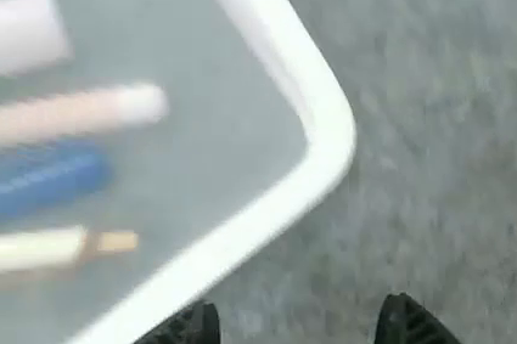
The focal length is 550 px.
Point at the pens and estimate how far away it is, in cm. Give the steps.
Position in the image: (26, 124)
Edges: (18, 102), (26, 144)
Size in the image = sqrt((26 - 18)**2 + (144 - 102)**2) = 43 px
True size ~ 1.2 cm
Depth = focal length * true size / size in the image = 550 * 1.2 / 43 = 15.3 cm
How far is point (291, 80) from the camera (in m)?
0.17
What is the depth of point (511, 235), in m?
0.18
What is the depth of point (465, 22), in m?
0.18
